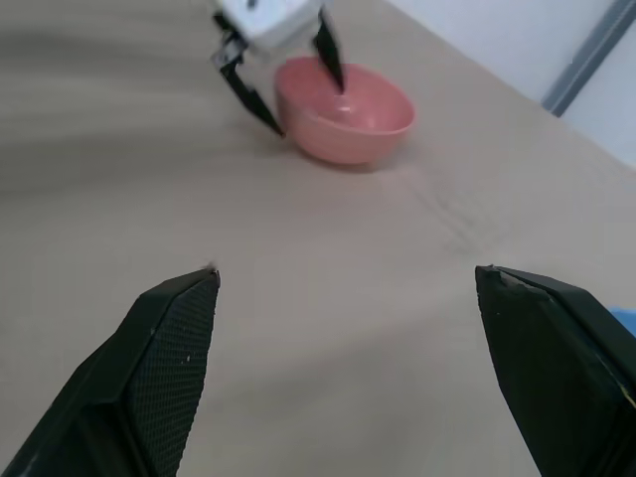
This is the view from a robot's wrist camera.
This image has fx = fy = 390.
1. Could you estimate how far point (131, 392) is from the camera? Use m. Just the number.
0.058
2. is point (547, 360) behind point (412, 163) depth-wise
no
3. need distance point (131, 392) to point (142, 337)
Use m. Just the number.
0.009
4. Point (535, 366) from point (151, 390), distance? Use m. Just the number.
0.068
5. Guess how far point (142, 337) is from the lens. Use m. Just the number.
0.065
6. please estimate depth for point (535, 366)
Use m. Just the number.
0.072
7. What depth would a depth sensor at the camera report for point (151, 390)? Use m. Just the number.
0.063
